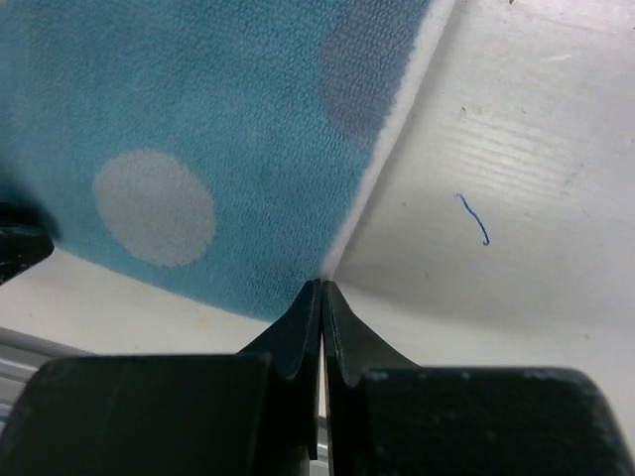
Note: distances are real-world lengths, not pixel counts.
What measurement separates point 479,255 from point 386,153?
5.7cm

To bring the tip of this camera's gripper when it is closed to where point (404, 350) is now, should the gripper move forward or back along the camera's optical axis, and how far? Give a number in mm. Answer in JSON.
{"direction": "forward", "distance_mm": 30}

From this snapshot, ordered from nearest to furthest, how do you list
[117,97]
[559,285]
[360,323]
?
[360,323], [117,97], [559,285]

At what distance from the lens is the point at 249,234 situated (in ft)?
0.469

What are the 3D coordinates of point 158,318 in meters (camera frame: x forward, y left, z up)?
(0.194, 0.084, -0.037)

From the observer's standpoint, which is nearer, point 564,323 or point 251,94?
point 251,94

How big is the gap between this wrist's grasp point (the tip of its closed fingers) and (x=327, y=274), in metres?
0.007

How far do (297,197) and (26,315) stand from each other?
17.9 centimetres

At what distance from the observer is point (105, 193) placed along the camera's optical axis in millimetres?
140

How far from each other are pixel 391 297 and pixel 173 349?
0.393 feet

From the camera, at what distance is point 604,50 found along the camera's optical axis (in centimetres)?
10.8

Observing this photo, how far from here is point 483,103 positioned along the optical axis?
0.121 meters

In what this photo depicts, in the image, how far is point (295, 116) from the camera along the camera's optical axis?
11.8 cm

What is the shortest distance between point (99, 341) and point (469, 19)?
0.740 ft

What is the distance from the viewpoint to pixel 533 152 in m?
0.126

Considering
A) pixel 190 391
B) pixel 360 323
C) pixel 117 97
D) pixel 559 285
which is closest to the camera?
pixel 190 391

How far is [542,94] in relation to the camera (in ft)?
0.383

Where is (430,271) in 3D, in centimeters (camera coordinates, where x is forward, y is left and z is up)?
(15.5, -4.2, -1.1)

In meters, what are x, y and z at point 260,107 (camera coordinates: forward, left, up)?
(0.118, 0.020, 0.041)

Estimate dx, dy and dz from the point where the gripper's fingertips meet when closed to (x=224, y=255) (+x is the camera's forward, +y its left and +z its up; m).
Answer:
(0.001, 0.037, 0.014)

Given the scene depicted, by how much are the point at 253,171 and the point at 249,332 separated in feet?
0.299

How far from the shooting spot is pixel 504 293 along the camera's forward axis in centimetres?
15.5

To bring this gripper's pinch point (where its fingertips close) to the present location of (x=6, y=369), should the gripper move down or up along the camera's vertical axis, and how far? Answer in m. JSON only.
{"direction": "down", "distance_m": 0.058}

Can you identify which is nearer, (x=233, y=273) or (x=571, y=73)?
(x=571, y=73)

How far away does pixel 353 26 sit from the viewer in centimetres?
10.5

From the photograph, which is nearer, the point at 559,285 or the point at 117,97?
the point at 117,97

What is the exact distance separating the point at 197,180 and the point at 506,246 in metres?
0.114
